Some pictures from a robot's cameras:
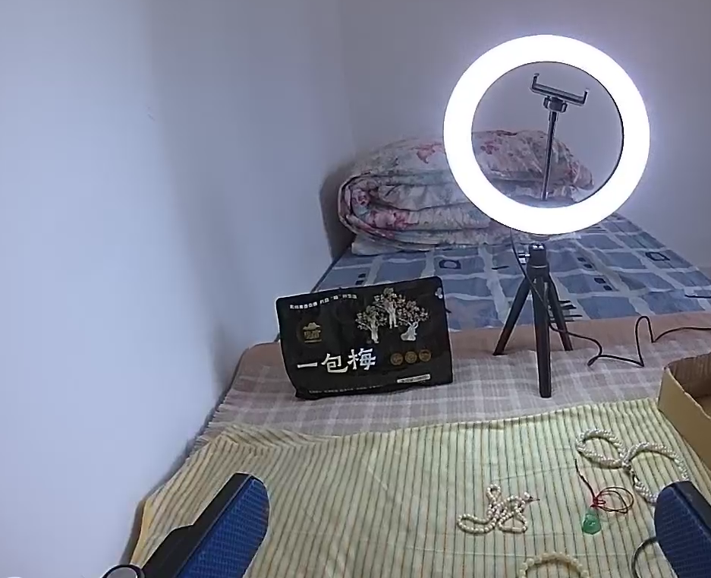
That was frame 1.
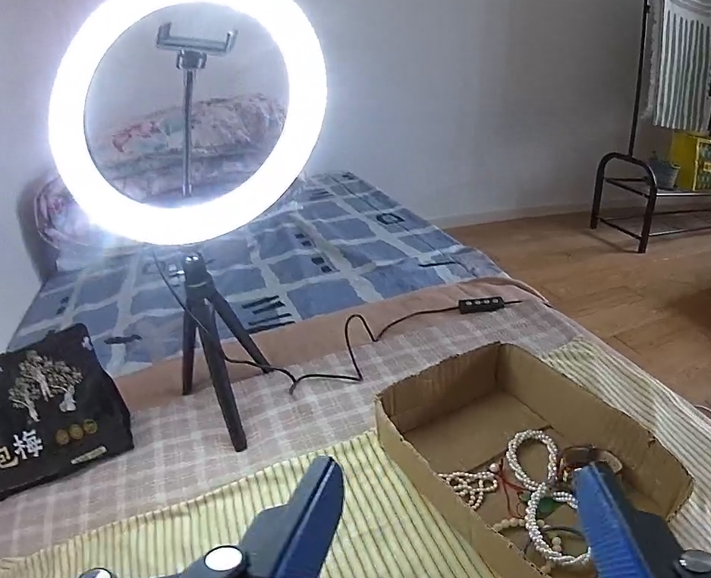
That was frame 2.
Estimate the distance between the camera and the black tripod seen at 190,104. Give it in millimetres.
369 mm
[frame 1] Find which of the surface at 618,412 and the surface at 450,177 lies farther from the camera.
The surface at 450,177
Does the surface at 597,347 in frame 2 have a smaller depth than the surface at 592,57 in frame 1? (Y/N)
N
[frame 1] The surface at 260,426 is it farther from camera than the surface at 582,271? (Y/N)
N
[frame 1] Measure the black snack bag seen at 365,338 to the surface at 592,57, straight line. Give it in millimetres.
470 mm
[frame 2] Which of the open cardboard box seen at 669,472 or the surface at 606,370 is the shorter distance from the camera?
The open cardboard box seen at 669,472
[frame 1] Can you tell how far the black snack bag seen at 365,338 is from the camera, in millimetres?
643 mm
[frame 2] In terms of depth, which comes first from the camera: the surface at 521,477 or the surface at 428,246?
The surface at 521,477
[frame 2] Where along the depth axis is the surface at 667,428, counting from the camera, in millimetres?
402 mm
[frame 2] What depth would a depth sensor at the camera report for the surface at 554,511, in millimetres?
337 mm
